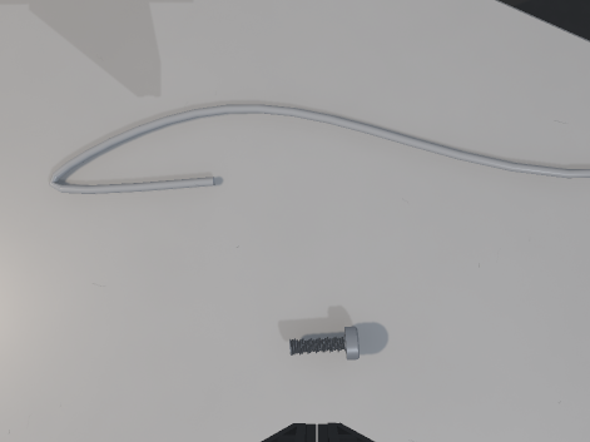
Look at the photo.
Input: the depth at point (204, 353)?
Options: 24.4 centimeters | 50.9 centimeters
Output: 24.4 centimeters
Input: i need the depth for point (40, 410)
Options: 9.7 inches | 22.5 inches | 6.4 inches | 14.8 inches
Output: 9.7 inches
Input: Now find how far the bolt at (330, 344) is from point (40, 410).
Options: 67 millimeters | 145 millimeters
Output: 145 millimeters
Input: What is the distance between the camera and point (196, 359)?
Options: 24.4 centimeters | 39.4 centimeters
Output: 24.4 centimeters
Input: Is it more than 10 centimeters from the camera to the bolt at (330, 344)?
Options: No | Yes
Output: Yes
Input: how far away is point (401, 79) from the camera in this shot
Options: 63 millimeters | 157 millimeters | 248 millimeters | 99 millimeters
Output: 248 millimeters
